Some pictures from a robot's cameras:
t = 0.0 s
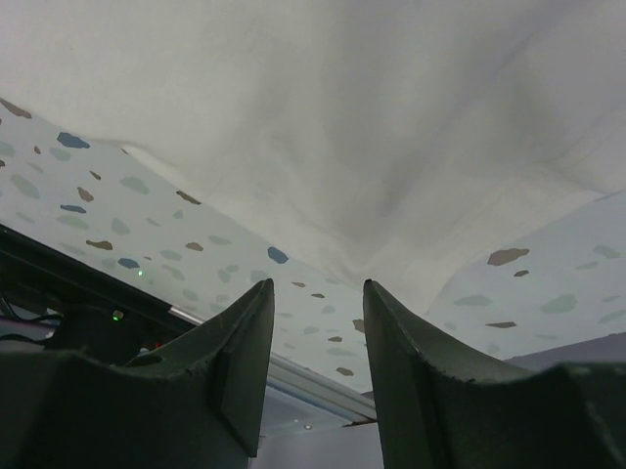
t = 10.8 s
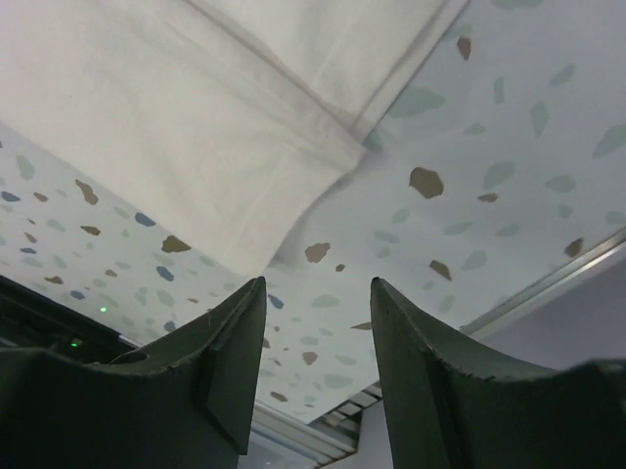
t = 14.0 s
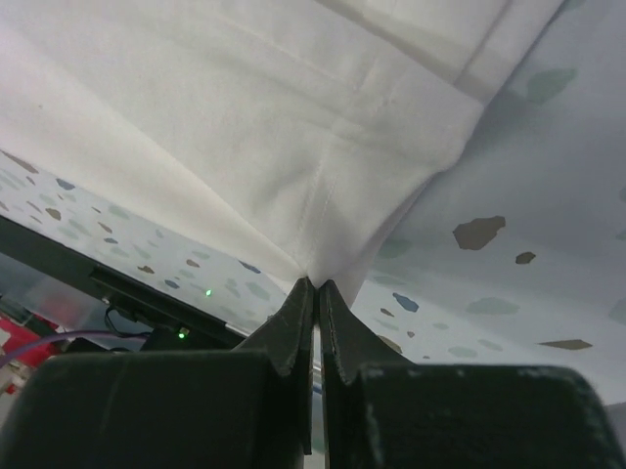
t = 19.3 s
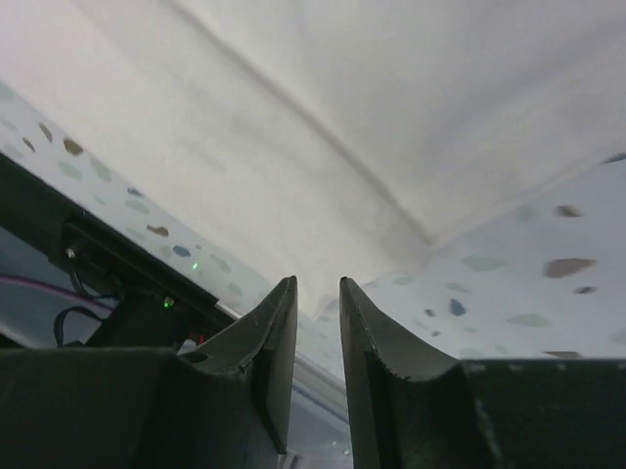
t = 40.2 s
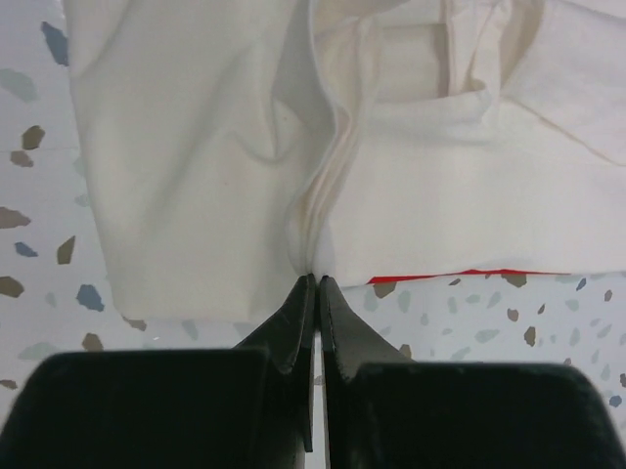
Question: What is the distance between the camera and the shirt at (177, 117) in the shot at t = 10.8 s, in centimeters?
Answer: The distance from the camera to the shirt at (177, 117) in the shot at t = 10.8 s is 19.7 centimeters.

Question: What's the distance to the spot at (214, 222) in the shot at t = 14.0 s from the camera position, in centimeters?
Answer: The distance between the camera and the spot at (214, 222) in the shot at t = 14.0 s comes out to 18.4 centimeters.

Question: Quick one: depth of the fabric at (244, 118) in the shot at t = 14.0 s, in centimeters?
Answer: The fabric at (244, 118) in the shot at t = 14.0 s appears at a camera distance of 12.3 centimeters.

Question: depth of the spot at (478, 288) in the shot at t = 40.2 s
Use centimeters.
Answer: In camera coordinates, the spot at (478, 288) in the shot at t = 40.2 s has a depth of 28.1 centimeters.

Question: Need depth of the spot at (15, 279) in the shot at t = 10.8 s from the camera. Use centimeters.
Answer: The photo places the spot at (15, 279) in the shot at t = 10.8 s at a depth of 34.8 centimeters.

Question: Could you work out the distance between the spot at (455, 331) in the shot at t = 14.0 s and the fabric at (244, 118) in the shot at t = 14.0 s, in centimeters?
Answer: The distance separating the spot at (455, 331) in the shot at t = 14.0 s and the fabric at (244, 118) in the shot at t = 14.0 s is roughly 13.3 centimeters.

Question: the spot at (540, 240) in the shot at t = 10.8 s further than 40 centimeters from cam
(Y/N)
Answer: N

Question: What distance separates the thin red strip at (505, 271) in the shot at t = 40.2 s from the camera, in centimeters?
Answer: Seen from the camera, the thin red strip at (505, 271) in the shot at t = 40.2 s lies at a depth of 28.0 centimeters.

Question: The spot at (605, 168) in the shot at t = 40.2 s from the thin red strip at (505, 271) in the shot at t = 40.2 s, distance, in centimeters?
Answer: The actual distance between the spot at (605, 168) in the shot at t = 40.2 s and the thin red strip at (505, 271) in the shot at t = 40.2 s is close to 9.8 centimeters.

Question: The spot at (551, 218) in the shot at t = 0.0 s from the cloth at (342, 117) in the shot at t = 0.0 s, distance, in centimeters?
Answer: Between the spot at (551, 218) in the shot at t = 0.0 s and the cloth at (342, 117) in the shot at t = 0.0 s, the distance is 10.7 centimeters.

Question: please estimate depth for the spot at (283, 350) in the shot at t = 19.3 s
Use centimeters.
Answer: The depth of the spot at (283, 350) in the shot at t = 19.3 s is 10.9 centimeters.

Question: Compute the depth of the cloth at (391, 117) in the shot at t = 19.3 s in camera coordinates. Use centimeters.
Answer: By my estimate, the cloth at (391, 117) in the shot at t = 19.3 s is 15.4 centimeters from the camera.

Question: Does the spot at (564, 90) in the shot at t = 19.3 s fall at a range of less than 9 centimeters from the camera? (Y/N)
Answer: N

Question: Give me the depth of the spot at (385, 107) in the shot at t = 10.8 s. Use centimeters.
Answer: The distance between the lens and the spot at (385, 107) in the shot at t = 10.8 s is 16.9 centimeters.

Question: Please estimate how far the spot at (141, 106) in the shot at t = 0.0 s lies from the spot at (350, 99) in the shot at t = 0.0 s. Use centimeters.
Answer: The straight-line distance between the spot at (141, 106) in the shot at t = 0.0 s and the spot at (350, 99) in the shot at t = 0.0 s is 9.0 centimeters.

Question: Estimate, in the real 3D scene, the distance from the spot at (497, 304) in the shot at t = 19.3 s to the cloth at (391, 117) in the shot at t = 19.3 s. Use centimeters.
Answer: Taking depth into account, the spot at (497, 304) in the shot at t = 19.3 s and the cloth at (391, 117) in the shot at t = 19.3 s are 12.0 centimeters apart.

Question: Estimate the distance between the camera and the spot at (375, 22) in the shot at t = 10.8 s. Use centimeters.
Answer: The spot at (375, 22) in the shot at t = 10.8 s appears at a camera distance of 14.8 centimeters.

